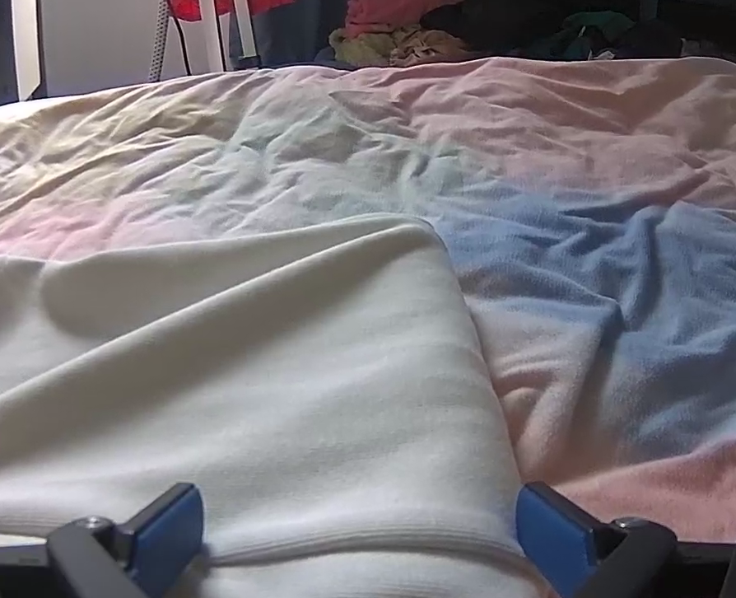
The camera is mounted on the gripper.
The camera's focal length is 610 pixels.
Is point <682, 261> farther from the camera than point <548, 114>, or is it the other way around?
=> Point <548, 114>
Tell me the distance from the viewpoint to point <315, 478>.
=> 17.2 centimetres
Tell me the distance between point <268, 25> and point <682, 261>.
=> 128.7 centimetres
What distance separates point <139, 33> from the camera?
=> 157.8 centimetres
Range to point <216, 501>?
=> 16.8 centimetres
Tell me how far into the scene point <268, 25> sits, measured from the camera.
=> 137.0 centimetres
